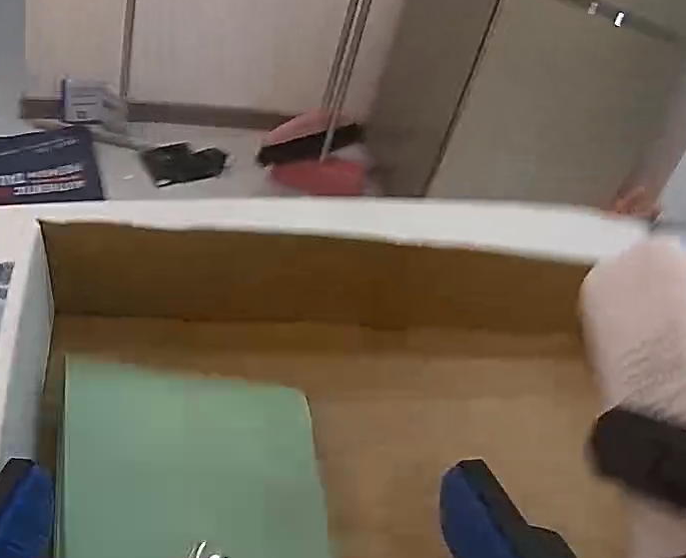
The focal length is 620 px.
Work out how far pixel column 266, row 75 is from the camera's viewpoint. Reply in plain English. From where the picture was taken, pixel column 266, row 75 is about 1.56 m away.
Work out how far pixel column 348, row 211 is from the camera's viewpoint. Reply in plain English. From where the picture was taken, pixel column 348, row 211 is about 0.29 m away.
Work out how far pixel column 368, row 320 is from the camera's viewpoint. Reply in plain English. From where the picture was taken, pixel column 368, row 320 is about 0.21 m away.
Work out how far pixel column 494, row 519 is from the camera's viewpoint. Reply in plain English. From where the picture was taken, pixel column 494, row 519 is about 0.09 m away.
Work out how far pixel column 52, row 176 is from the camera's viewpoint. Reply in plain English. From where the picture was taken, pixel column 52, row 176 is about 1.31 m away.
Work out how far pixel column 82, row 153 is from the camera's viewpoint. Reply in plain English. From where the picture was taken, pixel column 82, row 153 is about 1.40 m away.
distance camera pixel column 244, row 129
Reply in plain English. The scene depth at pixel column 244, row 129 is 1.64 m.
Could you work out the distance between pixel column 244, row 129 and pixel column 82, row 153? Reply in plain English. The estimated distance from pixel column 82, row 153 to pixel column 244, row 129 is 0.45 m.
